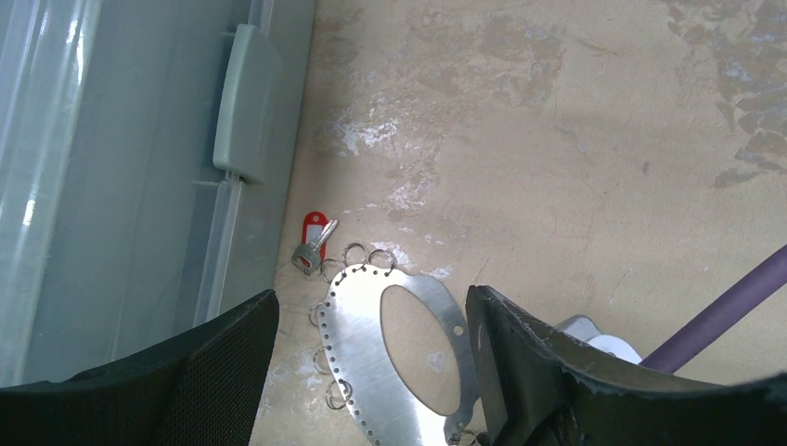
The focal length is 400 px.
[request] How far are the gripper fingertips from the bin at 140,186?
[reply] Around 13.3 cm, I'd say.
